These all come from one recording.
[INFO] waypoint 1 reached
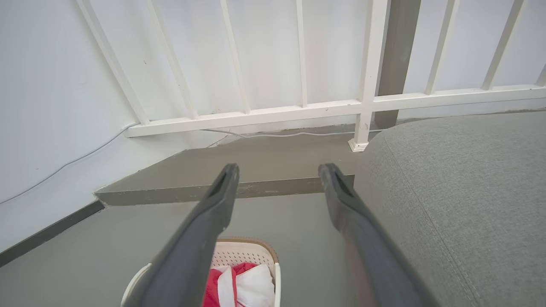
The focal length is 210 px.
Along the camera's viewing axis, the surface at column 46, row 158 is 64.3 cm out.
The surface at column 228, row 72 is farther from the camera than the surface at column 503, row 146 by 59.7 cm.
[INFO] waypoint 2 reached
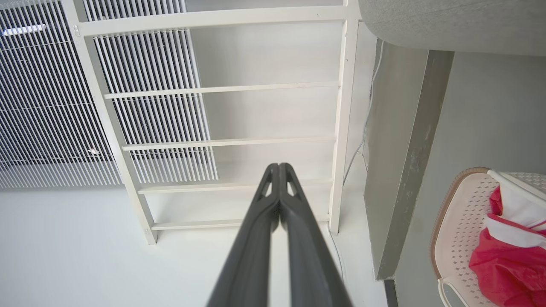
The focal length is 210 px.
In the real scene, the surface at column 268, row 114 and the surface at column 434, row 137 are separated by 65.9 cm, point to point.
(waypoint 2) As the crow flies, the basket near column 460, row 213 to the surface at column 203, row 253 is 101.6 cm.
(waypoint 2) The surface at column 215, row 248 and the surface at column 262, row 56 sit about 93.4 cm from each other.
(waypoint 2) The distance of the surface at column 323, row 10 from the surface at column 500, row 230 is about 68.4 cm.
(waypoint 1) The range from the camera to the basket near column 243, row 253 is 48.7 cm.
